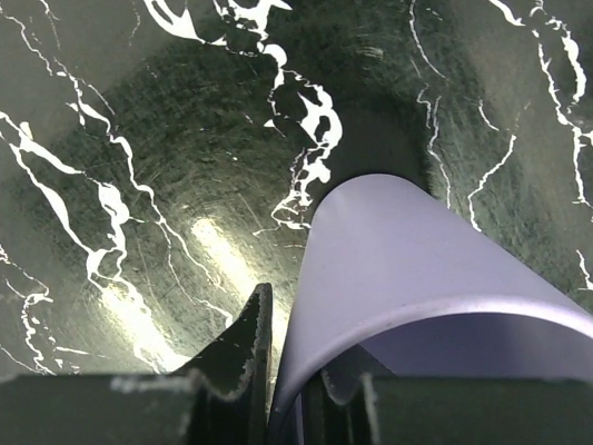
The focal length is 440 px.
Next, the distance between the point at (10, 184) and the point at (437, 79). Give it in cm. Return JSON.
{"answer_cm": 20.2}
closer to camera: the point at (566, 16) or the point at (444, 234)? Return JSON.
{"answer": "point at (444, 234)"}
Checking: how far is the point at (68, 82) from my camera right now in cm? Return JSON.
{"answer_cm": 19.0}
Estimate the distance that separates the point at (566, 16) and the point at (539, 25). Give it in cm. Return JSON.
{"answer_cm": 1.0}
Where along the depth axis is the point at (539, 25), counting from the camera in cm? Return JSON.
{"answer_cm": 17.6}
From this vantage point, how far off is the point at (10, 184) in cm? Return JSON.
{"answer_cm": 20.8}
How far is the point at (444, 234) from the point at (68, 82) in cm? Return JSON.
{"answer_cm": 16.9}
